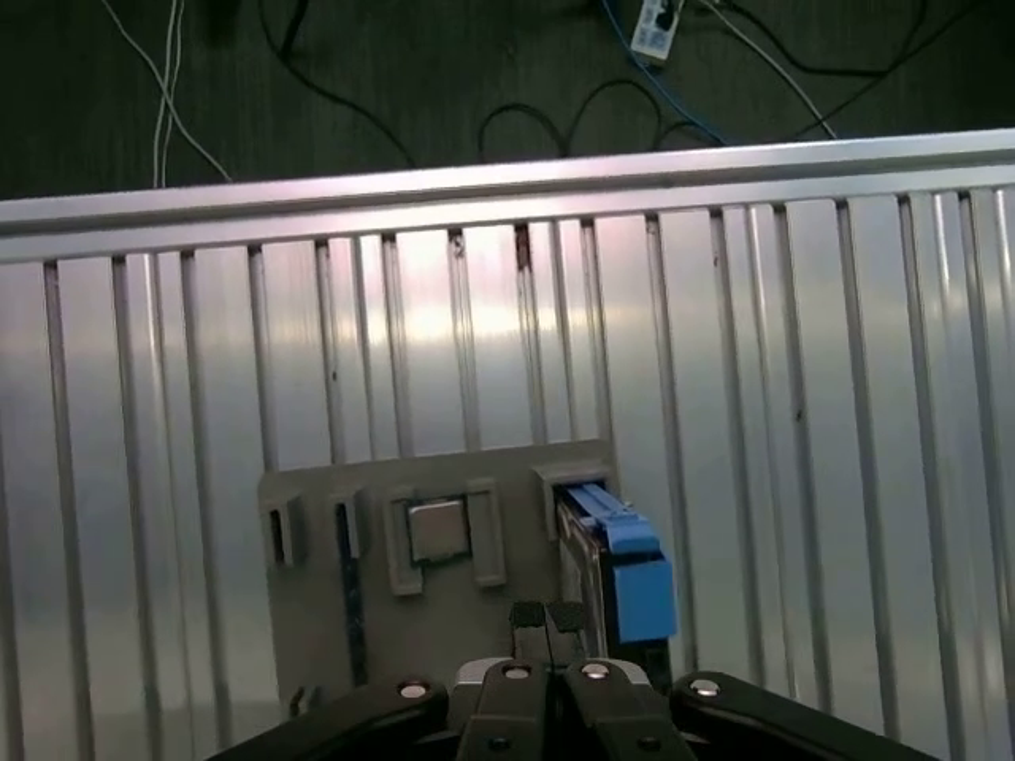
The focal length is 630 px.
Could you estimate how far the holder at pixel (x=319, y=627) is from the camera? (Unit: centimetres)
36.1 cm.

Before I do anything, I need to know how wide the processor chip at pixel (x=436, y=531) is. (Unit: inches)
1.2 in.

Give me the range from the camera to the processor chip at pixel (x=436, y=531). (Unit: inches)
14.0 in.

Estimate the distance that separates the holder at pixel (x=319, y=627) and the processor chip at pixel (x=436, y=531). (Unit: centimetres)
8.9 cm.

